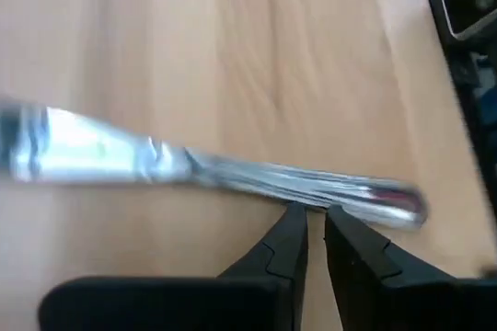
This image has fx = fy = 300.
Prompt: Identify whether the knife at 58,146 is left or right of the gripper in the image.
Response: Compared with the jaws, the knife at 58,146 is off to the left.

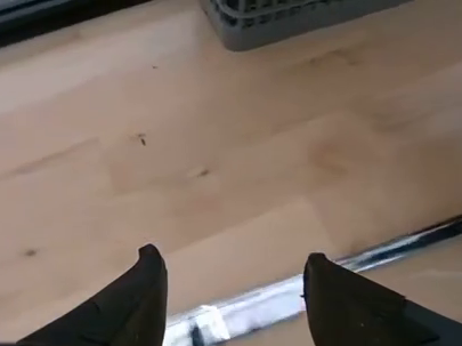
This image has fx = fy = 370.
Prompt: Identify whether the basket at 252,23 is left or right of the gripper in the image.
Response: Compared with the jaws, the basket at 252,23 is off to the right.

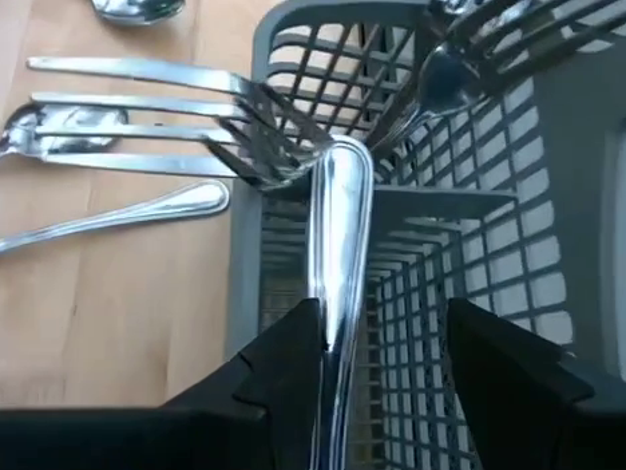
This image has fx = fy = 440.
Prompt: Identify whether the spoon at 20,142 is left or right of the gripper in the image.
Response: Compared with the jaws, the spoon at 20,142 is off to the left.

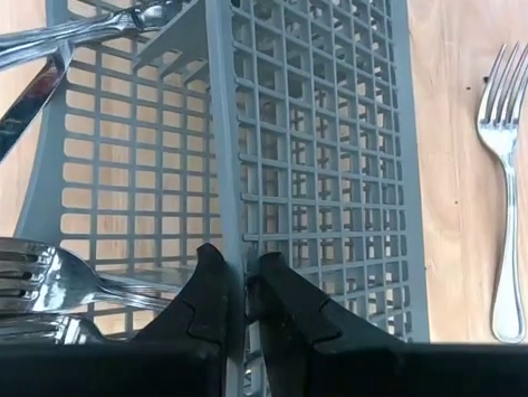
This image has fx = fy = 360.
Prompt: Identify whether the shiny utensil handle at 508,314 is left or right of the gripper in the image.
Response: Compared with the jaws, the shiny utensil handle at 508,314 is off to the right.

